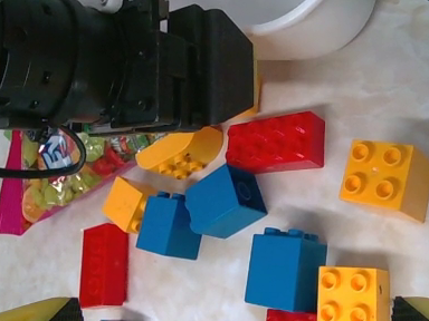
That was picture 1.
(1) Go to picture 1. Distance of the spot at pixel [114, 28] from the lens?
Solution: 207 millimeters, roughly.
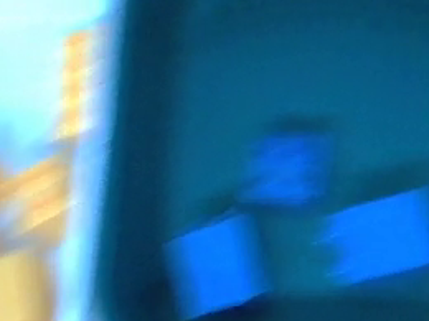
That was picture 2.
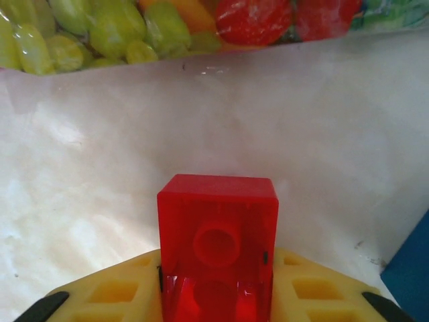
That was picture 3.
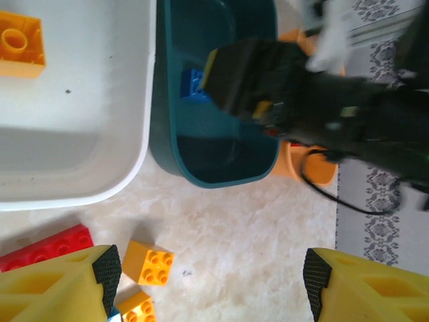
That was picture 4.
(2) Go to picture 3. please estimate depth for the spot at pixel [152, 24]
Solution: The spot at pixel [152, 24] sits about 65 millimeters away.
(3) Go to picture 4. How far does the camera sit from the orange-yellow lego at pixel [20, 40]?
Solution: Roughly 171 millimeters.
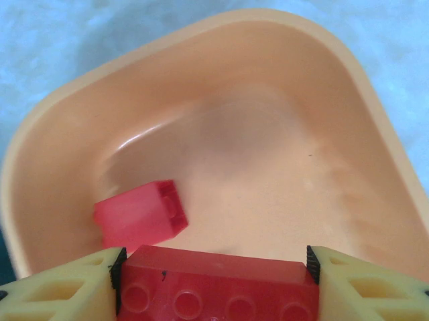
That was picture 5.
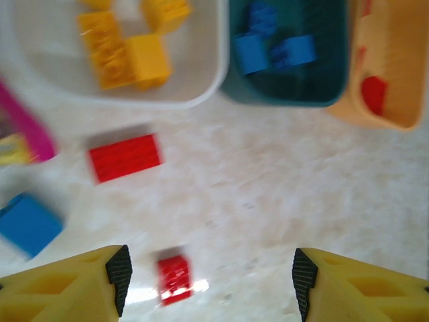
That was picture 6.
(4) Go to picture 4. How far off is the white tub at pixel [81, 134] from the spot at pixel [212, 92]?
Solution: My estimate is 122 millimeters.
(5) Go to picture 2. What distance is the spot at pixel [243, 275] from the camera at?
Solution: Close to 291 millimeters.
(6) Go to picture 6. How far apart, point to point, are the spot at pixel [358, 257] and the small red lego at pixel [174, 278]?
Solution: Just about 319 millimeters.
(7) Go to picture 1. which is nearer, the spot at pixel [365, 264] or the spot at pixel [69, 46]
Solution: Should be the spot at pixel [69, 46].
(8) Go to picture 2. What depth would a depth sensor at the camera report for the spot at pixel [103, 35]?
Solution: Somewhere near 316 millimeters.
